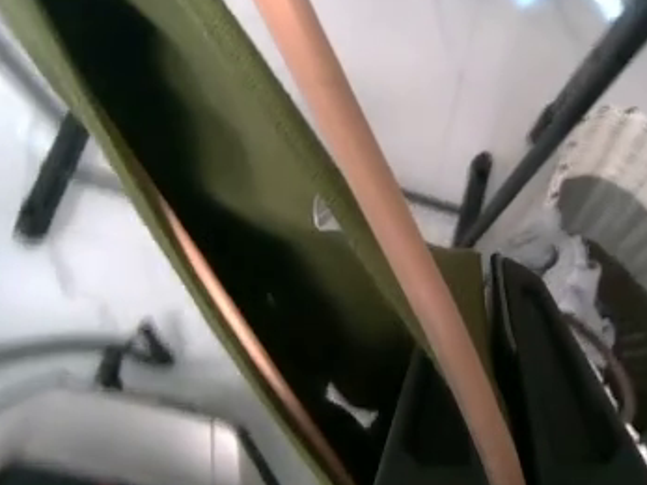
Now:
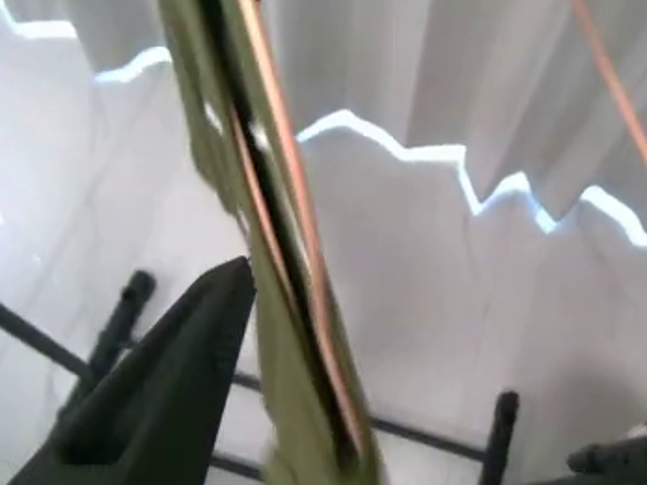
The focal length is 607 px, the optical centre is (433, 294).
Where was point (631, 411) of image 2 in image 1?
hidden
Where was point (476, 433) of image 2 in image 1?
[451, 190]
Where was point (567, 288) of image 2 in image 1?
[541, 60]
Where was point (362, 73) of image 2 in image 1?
out of view
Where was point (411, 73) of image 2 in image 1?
out of view
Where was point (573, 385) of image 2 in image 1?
hidden
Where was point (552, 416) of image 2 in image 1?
hidden
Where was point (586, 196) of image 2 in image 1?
out of view
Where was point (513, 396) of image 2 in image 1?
[486, 157]
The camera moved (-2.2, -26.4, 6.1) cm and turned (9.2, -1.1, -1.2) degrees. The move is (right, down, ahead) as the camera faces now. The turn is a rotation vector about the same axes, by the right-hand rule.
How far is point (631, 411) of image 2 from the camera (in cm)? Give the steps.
Match in image 1: hidden, so can't triangulate
Depth ≈ 119.6 cm
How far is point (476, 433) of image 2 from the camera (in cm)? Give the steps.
Match in image 1: (451, 190)
Lens distortion: small
Corrected for the turn = (451, 190) rotated by (-9.2, 1.1, 1.2) degrees = (463, 289)
Shift in y = 289 - 433 = -144 px
Pixels from centre = 289 - 294 = -5 px
Depth = (focal length · move down - pixels from centre · move ahead) / shift = (607 · (-26.4) - (-5) · 6.1) / (-144) = (-16024.8 - (-30.5)) / (-144) = -15994.3 / (-144) = 111.1 cm
